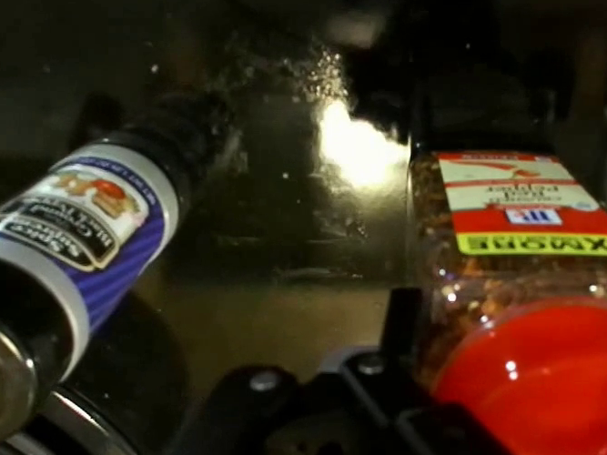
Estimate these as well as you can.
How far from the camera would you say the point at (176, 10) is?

~24.0 cm

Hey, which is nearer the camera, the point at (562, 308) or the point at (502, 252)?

The point at (562, 308)

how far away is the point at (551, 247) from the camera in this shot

~14.7 cm

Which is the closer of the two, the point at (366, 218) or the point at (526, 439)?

The point at (526, 439)

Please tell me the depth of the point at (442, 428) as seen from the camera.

~9.3 cm

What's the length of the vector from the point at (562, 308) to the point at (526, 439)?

~3.1 cm

